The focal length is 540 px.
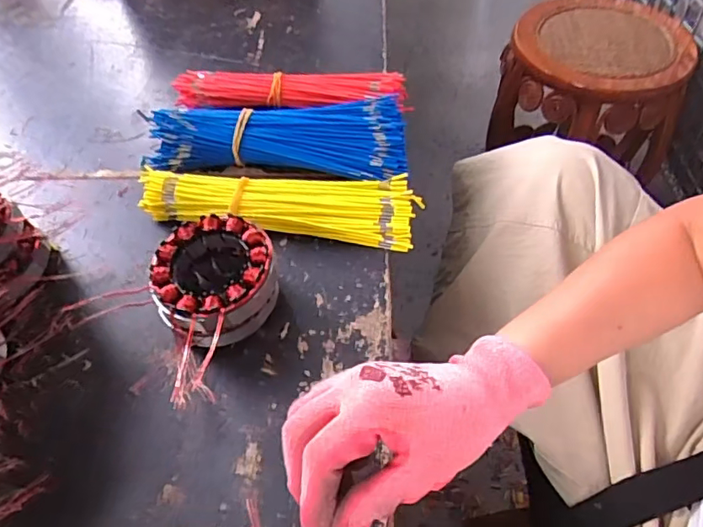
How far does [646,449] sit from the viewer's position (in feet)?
1.375

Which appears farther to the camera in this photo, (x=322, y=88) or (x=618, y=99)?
(x=618, y=99)

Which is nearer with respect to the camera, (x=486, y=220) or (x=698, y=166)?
(x=486, y=220)

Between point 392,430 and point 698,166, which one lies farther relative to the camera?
point 698,166

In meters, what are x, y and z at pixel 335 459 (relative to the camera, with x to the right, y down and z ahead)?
(-0.008, 0.095, 0.262)

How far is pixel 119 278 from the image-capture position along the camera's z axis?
18.36 inches

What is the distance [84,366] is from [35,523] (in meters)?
0.109

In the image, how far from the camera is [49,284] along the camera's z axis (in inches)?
17.72

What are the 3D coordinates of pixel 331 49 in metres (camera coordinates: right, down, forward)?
(-0.024, -0.260, 0.652)

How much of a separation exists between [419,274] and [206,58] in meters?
0.618

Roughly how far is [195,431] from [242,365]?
0.180 ft

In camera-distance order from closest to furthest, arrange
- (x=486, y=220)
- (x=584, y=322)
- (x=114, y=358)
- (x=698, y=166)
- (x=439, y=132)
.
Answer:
(x=584, y=322) < (x=114, y=358) < (x=486, y=220) < (x=698, y=166) < (x=439, y=132)

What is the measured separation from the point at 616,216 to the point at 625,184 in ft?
0.126

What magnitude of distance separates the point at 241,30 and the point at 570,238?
477 millimetres

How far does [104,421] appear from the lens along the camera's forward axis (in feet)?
1.286

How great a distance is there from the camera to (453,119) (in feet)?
4.568

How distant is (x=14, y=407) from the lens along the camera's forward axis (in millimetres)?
402

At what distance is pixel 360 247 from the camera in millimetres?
465

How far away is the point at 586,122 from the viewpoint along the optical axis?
3.055 ft

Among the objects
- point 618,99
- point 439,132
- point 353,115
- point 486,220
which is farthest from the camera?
point 439,132

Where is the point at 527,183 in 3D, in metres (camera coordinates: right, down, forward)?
(0.176, -0.079, 0.526)

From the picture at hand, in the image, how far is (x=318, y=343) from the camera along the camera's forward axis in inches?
16.16

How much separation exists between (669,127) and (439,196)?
483mm
